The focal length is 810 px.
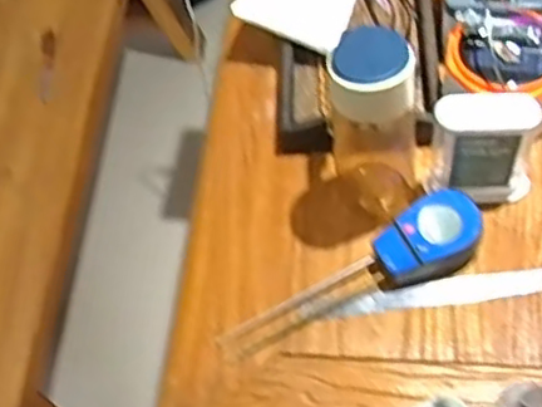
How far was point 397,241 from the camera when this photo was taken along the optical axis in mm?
680

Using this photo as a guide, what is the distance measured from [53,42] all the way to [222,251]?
0.693 meters

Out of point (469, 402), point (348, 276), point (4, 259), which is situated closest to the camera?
point (469, 402)

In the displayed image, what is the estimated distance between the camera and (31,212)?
44.66 inches

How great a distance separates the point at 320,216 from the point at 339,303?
8.7cm

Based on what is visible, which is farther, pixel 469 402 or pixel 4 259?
pixel 4 259

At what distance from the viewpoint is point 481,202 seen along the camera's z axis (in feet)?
2.370

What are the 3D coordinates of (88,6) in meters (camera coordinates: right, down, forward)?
(-0.291, -0.314, 1.304)

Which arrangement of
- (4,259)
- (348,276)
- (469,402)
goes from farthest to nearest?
(4,259) > (348,276) > (469,402)

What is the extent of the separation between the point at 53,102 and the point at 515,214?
769 millimetres

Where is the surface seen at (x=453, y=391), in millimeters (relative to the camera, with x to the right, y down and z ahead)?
(146, 151, 644)

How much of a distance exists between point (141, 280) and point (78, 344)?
169 millimetres

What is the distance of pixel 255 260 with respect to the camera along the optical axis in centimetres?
72.3

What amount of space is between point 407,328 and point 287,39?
12.27 inches

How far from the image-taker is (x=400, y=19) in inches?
32.72

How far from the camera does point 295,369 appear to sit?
26.32 inches

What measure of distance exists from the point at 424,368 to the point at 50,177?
692 mm

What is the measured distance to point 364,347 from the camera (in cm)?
66.9

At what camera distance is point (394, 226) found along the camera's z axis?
2.245ft

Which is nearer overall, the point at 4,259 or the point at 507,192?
the point at 507,192

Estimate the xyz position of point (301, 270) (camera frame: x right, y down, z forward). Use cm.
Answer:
(2.7, 5.9, 71.7)

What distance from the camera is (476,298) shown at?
68.4cm
